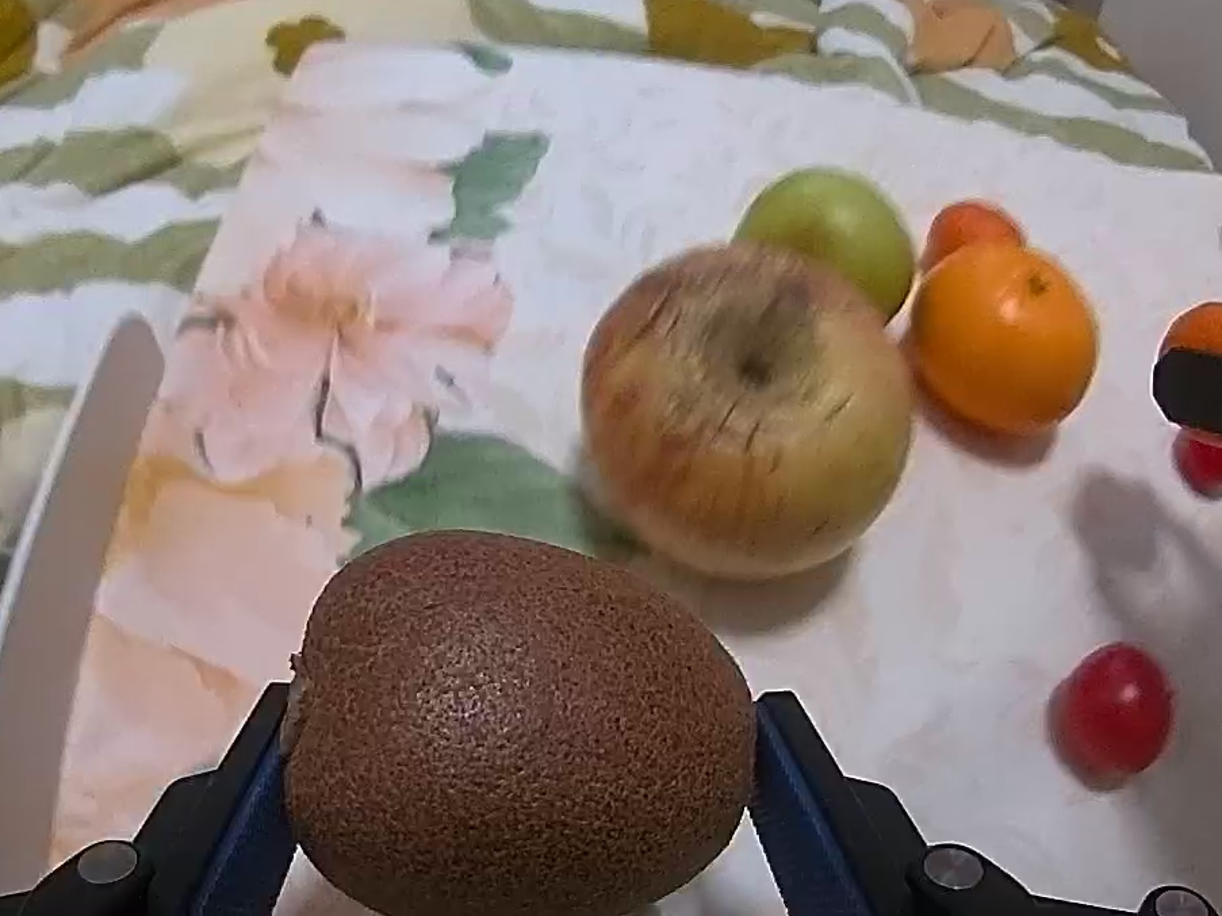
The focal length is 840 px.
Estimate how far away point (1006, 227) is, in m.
0.240
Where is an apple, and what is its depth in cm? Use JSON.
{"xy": [746, 402], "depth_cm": 15.2}
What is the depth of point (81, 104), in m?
0.584
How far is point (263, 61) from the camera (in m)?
0.590
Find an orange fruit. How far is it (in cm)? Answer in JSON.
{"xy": [1002, 334], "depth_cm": 19.6}
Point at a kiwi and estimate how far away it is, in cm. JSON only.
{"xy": [513, 732], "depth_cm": 8.6}
